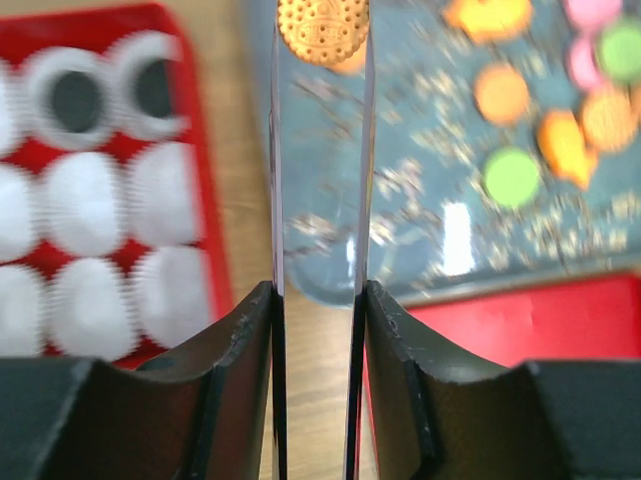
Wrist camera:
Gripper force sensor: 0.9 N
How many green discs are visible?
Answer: Two
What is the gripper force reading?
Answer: The gripper force reading is 0.9 N.
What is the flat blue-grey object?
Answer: A tray
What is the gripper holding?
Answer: A round orange piece
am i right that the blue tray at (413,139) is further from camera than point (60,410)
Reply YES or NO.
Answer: YES
